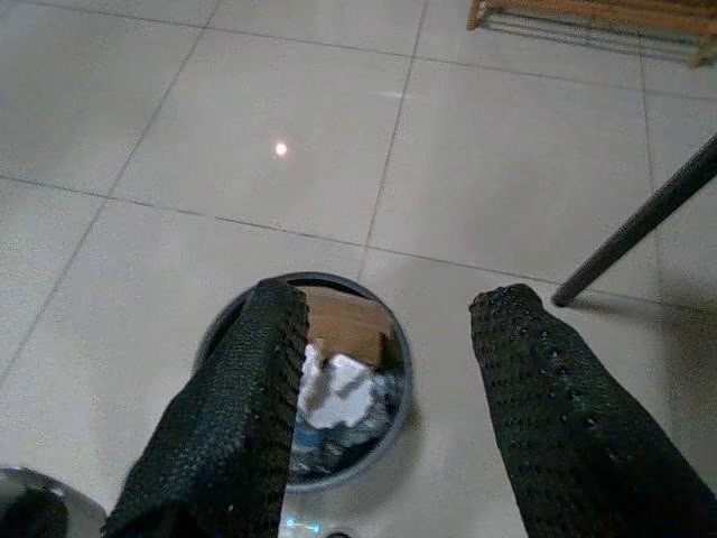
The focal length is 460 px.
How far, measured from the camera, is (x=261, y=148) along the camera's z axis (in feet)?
3.12

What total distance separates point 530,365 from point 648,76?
3.994 feet

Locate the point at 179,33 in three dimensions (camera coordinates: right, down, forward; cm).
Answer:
(-43.8, -56.9, 111.1)

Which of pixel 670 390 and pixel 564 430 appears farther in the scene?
pixel 670 390

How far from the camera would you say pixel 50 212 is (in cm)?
89.4

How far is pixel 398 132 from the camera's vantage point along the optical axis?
96.3 centimetres

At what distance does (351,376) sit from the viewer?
0.57m

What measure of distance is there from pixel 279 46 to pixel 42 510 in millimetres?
1010

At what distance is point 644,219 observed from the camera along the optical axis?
21.46 inches

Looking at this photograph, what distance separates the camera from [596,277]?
2.255 feet

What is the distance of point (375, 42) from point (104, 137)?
65.1 cm

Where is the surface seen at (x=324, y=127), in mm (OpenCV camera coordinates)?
(-73, -295, 973)

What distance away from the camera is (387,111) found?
989 mm

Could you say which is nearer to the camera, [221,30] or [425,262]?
[425,262]

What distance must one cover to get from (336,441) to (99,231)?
0.63 metres

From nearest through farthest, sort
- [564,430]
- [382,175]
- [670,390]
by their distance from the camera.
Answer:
1. [564,430]
2. [670,390]
3. [382,175]

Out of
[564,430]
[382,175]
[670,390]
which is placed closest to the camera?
[564,430]

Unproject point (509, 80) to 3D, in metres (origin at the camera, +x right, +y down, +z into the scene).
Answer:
(0.341, -0.417, 1.023)

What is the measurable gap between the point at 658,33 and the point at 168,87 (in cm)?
115.2

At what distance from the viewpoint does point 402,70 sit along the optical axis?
104.1 cm

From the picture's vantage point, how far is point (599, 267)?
0.66 meters

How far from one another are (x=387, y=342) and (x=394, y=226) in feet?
1.14

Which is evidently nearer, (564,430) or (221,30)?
(564,430)
